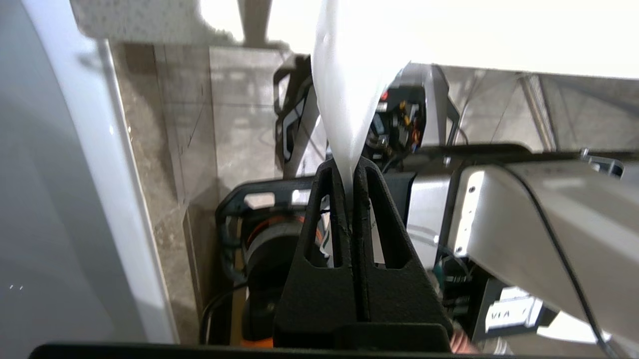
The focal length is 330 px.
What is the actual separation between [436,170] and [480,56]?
0.438ft

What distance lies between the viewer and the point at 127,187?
557 millimetres

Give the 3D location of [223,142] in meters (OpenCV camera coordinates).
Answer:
(-0.342, -0.142, 1.147)

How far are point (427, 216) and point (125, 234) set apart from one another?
53.2 cm

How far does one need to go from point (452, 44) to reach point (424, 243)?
230 millimetres

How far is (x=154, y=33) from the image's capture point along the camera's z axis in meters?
0.25

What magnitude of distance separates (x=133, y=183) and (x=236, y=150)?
62.7 centimetres

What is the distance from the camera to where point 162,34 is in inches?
9.81

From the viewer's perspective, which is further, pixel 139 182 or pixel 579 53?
pixel 139 182

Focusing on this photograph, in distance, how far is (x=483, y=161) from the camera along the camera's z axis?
39.8 cm

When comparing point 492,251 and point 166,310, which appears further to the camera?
point 166,310

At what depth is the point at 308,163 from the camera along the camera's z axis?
108.3 cm

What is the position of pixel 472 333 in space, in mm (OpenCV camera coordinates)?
(208, 208, 445)

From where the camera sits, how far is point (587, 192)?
33.4cm

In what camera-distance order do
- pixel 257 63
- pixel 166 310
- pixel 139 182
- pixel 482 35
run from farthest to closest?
pixel 257 63 > pixel 166 310 > pixel 139 182 > pixel 482 35

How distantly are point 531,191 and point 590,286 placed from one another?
3.83 inches

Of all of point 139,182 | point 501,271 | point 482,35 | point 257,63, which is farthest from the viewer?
point 257,63

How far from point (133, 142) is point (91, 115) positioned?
0.07 m

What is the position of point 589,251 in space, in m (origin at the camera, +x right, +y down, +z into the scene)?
(0.219, 0.056, 0.262)

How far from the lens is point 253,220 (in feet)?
1.17

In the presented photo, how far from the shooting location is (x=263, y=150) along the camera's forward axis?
1199 mm

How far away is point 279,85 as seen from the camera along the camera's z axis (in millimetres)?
1071

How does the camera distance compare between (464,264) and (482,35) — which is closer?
(482,35)
